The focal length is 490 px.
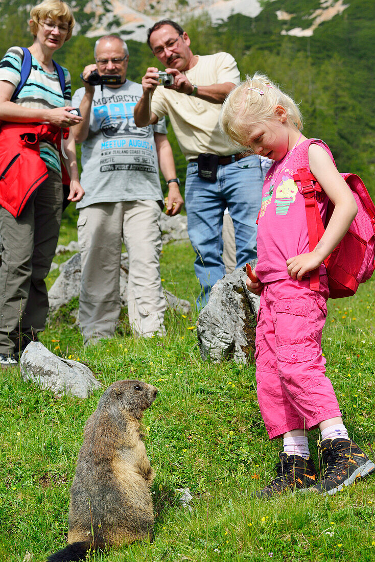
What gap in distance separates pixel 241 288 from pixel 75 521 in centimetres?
278

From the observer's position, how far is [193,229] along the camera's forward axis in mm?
5688

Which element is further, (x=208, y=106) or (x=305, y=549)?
(x=208, y=106)

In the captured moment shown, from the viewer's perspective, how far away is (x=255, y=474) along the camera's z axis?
355cm

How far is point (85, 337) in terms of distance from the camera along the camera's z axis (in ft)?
20.0

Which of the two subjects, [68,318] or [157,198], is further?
[68,318]

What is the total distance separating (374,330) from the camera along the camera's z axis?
577 centimetres

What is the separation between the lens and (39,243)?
18.0 feet

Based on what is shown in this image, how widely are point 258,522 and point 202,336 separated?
94.6 inches

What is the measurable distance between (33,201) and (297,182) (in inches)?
119

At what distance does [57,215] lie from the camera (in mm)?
5543

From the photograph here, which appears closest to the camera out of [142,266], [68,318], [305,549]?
[305,549]

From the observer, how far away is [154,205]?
6094mm

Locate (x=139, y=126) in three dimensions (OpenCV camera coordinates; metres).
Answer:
(-0.57, -1.81, 5.75)

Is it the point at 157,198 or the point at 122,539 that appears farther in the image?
the point at 157,198

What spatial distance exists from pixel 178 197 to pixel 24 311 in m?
2.28

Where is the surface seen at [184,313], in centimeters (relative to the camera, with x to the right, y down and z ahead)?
(-4, 46, 688)

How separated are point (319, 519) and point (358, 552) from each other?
26 centimetres

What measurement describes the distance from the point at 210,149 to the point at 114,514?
155 inches

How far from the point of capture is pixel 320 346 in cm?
296

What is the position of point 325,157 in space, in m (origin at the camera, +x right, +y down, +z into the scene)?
(0.85, -0.76, 3.00)

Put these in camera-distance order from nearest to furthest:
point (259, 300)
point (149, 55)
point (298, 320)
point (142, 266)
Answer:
1. point (298, 320)
2. point (259, 300)
3. point (142, 266)
4. point (149, 55)

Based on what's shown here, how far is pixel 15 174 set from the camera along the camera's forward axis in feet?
16.1
